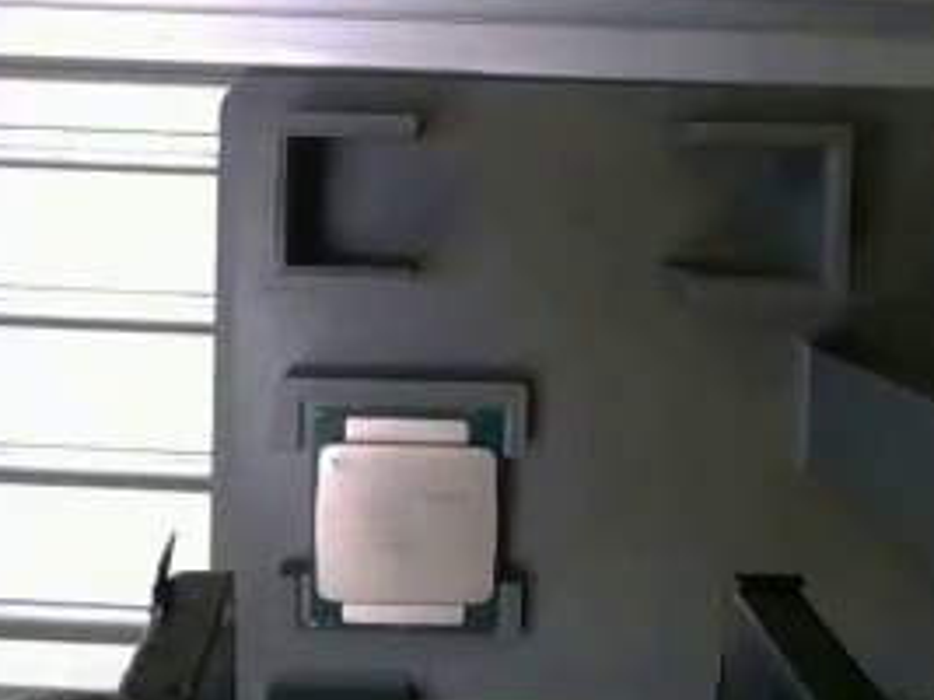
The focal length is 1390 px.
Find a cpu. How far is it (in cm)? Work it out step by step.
Location: (407, 523)
Endpoints: (407, 418), (407, 628)
Apparent size = 628 - 418 = 210 px
True size: about 5.0 cm
Distance = focal length * true size / apparent size = 1390 * 5.0 / 210 = 33.1 cm
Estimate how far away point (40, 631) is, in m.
0.348
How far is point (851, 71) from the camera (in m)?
0.338
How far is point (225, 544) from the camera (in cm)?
33.9
